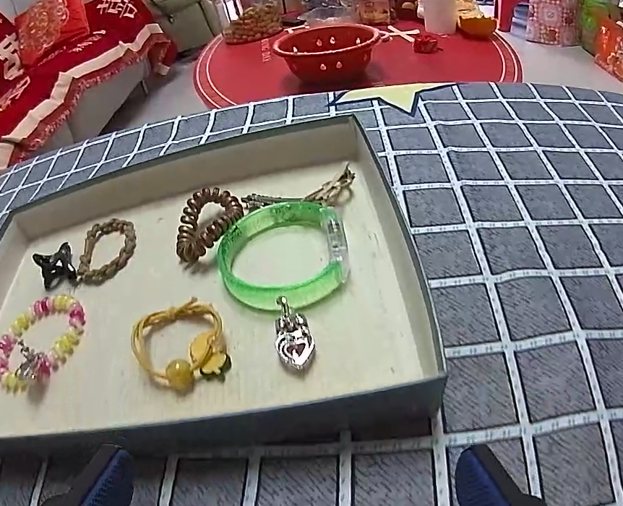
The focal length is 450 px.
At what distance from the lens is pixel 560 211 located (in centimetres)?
25.6

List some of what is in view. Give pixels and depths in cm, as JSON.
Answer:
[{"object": "checked cloth", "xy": [593, 301], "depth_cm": 20.3}, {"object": "heart pendant", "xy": [296, 344], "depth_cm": 20.6}, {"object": "tray", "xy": [405, 242], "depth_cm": 21.1}, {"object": "desk", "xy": [593, 344], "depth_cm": 18.4}]

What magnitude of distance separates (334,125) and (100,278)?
18.9 cm

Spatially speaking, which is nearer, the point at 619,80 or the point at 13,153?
the point at 13,153

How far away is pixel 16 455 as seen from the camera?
177mm

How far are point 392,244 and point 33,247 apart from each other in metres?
0.289

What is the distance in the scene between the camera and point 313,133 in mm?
308

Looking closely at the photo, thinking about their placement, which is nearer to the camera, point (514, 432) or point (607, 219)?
point (514, 432)

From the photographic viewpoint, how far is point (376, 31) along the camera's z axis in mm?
703

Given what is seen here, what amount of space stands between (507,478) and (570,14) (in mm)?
2617

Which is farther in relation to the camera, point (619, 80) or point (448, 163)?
point (619, 80)

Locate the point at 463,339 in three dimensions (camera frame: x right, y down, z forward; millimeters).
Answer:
(73, 39, 201)

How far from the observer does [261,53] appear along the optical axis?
930 millimetres

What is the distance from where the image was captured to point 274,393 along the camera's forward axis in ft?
0.635

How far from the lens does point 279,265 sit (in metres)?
0.251

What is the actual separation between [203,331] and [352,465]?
0.105 meters

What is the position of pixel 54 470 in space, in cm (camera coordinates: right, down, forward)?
(-13.2, 10.5, 17.9)

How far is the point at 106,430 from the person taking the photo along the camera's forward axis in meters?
0.155
